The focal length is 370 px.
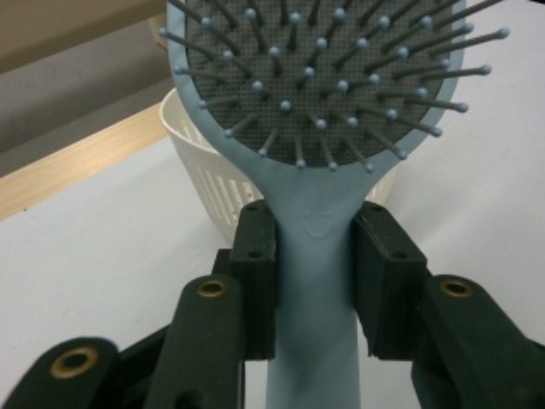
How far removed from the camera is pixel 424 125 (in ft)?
0.245

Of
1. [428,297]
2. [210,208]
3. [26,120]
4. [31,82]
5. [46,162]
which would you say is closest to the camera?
[428,297]

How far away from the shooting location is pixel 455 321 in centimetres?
6.0

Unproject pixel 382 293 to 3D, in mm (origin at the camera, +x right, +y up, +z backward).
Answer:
(23, -19, -76)

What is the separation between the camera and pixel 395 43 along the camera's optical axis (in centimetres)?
7.5

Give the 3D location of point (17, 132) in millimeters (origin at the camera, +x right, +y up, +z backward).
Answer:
(-1140, 325, -1672)

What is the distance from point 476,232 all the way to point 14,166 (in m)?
1.741

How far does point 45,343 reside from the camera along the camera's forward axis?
0.239 meters

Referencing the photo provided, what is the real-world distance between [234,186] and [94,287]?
140 mm

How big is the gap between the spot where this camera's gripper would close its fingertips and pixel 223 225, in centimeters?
14.6

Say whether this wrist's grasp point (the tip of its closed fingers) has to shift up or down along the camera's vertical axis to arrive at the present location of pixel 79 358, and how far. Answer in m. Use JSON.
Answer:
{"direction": "down", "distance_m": 0.017}

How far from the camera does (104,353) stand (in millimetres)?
59

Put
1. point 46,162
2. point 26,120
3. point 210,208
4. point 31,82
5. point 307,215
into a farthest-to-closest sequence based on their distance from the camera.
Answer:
1. point 31,82
2. point 26,120
3. point 46,162
4. point 210,208
5. point 307,215

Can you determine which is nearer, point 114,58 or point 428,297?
point 428,297

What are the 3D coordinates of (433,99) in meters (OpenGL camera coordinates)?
(0.034, 0.022, -0.077)

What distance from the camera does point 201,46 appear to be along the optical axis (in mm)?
79

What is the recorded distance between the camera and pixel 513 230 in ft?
0.826

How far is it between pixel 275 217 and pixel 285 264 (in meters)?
0.012

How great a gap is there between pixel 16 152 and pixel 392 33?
186.7cm

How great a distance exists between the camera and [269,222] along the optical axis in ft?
0.308

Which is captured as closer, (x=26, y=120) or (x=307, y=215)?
(x=307, y=215)

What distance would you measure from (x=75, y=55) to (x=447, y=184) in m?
2.380

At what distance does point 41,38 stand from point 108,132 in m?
1.224

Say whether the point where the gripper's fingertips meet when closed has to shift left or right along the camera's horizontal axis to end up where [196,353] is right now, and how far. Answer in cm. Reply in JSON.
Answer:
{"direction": "left", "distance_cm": 2.4}

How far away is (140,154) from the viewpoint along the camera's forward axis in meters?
0.354

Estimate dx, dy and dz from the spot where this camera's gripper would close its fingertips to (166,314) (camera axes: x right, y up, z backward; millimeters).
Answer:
(-82, -64, -129)

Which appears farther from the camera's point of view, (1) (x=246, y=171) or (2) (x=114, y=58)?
(2) (x=114, y=58)
